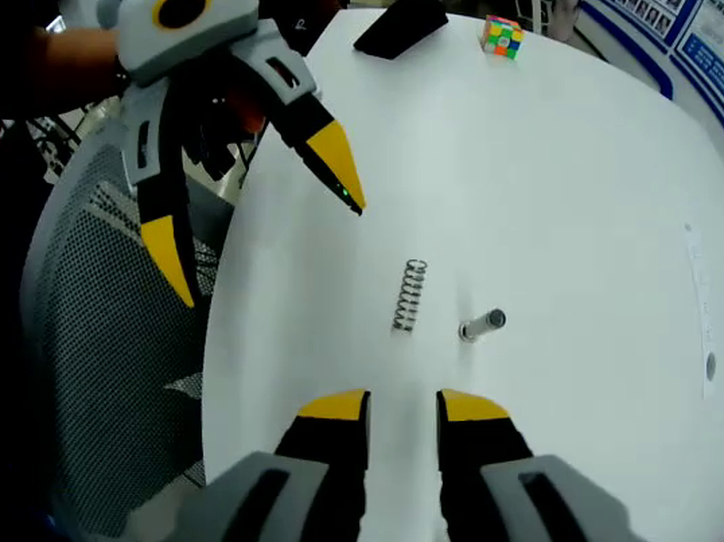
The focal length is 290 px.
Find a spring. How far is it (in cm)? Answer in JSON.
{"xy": [416, 268], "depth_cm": 21.8}
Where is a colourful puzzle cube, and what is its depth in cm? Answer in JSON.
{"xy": [502, 34], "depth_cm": 32.3}
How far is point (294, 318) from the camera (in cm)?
20.1
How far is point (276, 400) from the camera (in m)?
0.177
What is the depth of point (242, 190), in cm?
24.0
